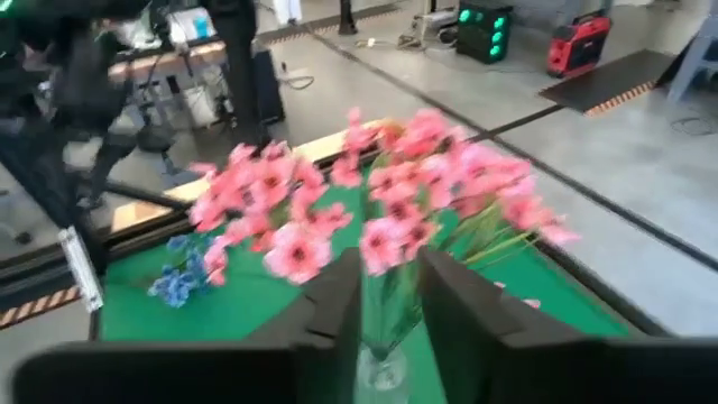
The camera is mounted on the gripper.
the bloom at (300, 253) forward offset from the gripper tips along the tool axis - 98 mm
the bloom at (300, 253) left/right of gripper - Left
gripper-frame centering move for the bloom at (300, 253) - 45 mm to the left, then 51 mm down
